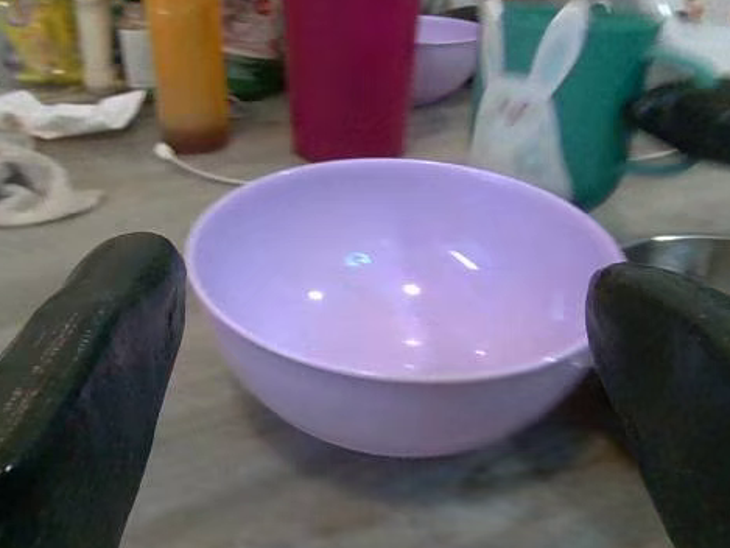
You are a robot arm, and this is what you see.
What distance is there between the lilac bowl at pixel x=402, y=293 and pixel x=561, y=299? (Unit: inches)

2.7

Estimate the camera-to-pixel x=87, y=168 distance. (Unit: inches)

16.4

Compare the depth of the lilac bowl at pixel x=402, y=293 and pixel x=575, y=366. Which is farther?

lilac bowl at pixel x=402, y=293

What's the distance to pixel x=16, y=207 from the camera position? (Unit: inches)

13.8

